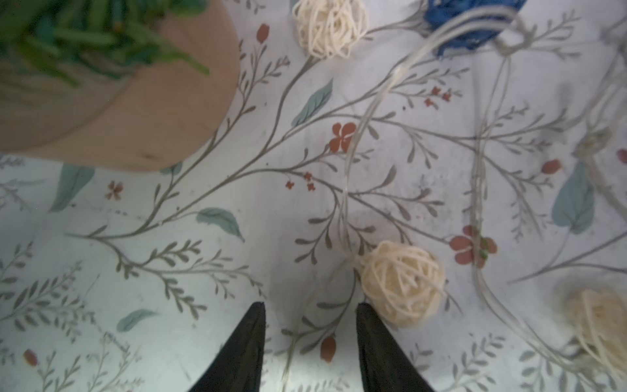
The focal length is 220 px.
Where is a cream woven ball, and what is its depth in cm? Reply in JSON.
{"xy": [402, 281], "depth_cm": 8.1}
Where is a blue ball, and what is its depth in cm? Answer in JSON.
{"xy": [475, 36], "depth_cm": 10.0}
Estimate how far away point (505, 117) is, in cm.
10.5
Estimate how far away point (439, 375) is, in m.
0.101
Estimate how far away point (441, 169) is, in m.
0.106
